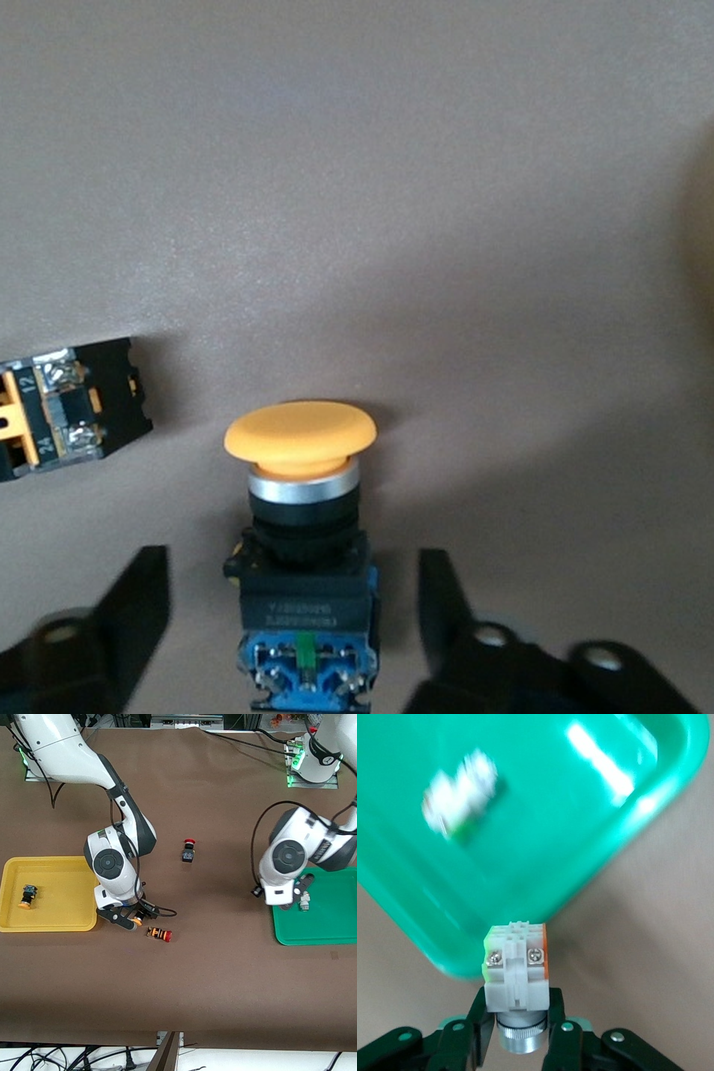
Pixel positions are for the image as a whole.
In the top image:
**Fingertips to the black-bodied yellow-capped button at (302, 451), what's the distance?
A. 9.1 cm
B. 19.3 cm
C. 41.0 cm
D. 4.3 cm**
D

